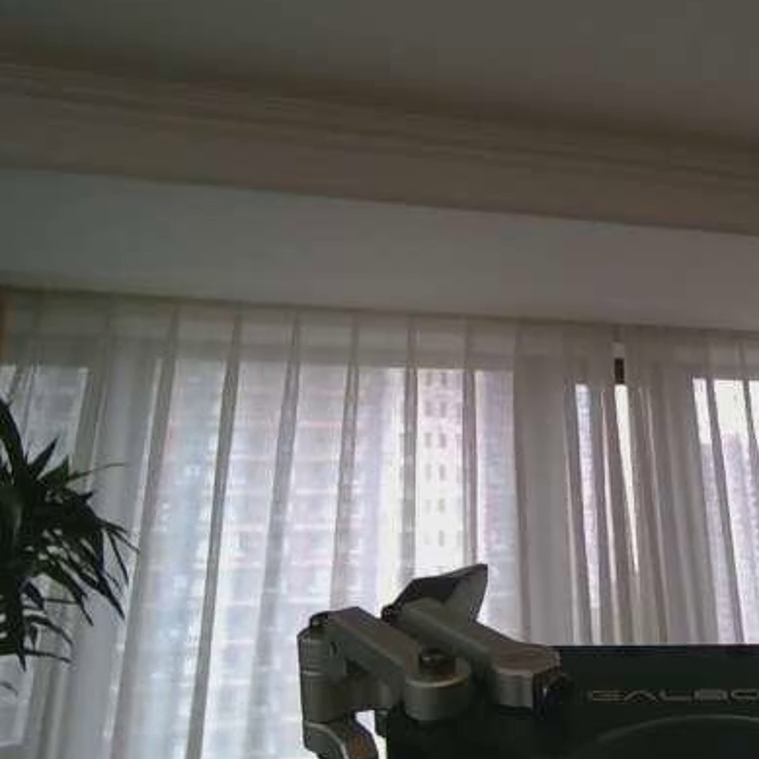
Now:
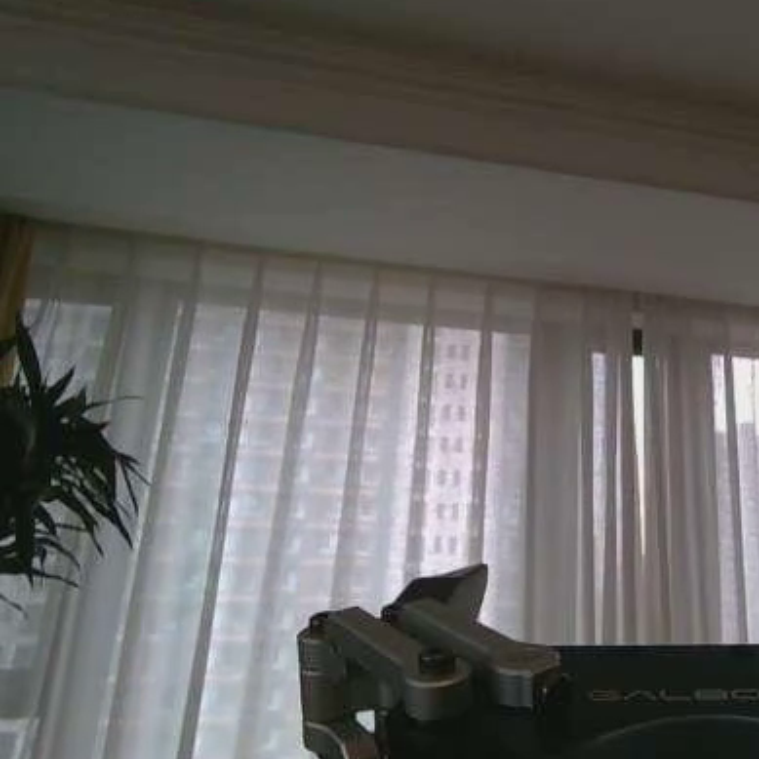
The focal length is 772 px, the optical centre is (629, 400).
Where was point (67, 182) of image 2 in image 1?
[39, 249]
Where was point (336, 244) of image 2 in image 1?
[314, 294]
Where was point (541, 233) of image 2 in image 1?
[518, 272]
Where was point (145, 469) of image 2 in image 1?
[132, 533]
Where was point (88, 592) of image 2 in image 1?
[80, 662]
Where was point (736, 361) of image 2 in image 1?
[718, 384]
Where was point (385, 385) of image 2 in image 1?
[369, 423]
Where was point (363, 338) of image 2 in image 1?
[346, 382]
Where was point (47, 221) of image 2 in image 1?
[19, 287]
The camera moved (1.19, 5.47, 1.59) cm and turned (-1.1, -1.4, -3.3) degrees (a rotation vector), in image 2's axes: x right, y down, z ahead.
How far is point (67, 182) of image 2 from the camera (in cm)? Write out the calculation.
Same point in image 1: (39, 249)
Lens distortion: small
Without the rotation = (39, 249) rotated by (1.1, 1.4, 3.3) degrees = (76, 204)
Shift in y = 204 - 182 = 22 px
Pixels from centre = 204 - 400 = -196 px
Depth = (focal length * move down - pixels from centre * move ahead) / shift = (772 * 5.47 - (-196) * 1.59) / 22 = (4222.84 - (-311.64)) / 22 = 4534.48 / 22 = 206.1 cm
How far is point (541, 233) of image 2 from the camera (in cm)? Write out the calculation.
Same point in image 1: (518, 272)
Lens distortion: small
Without the rotation = (518, 272) rotated by (1.1, 1.4, 3.3) degrees = (545, 252)
Shift in y = 252 - 233 = 19 px
Pixels from centre = 252 - 400 = -148 px
Depth = (focal length * move down - pixels from centre * move ahead) / shift = (772 * 5.47 - (-148) * 1.59) / 19 = (4222.84 - (-235.32)) / 19 = 4458.16 / 19 = 234.6 cm
